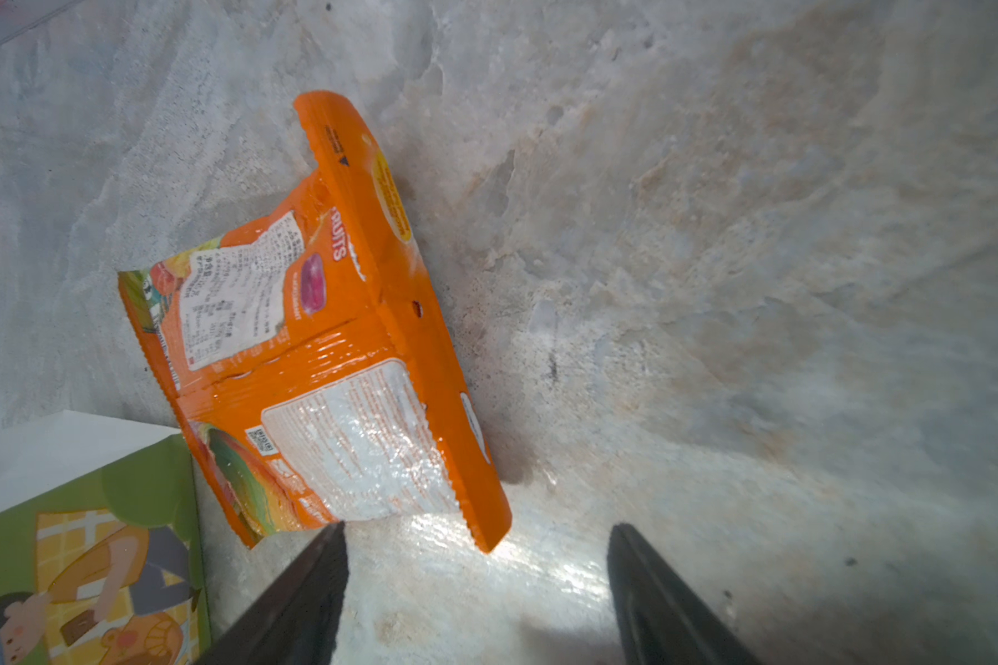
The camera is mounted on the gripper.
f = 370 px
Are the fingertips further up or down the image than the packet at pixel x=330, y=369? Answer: The fingertips are further down in the image.
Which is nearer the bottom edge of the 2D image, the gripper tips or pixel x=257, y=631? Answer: Pixel x=257, y=631 is closer to the bottom edge than the gripper tips.
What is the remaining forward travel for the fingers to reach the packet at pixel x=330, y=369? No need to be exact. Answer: Approx. 4cm.
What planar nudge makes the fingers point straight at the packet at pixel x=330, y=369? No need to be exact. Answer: Shift 5cm to the left and 2cm up.
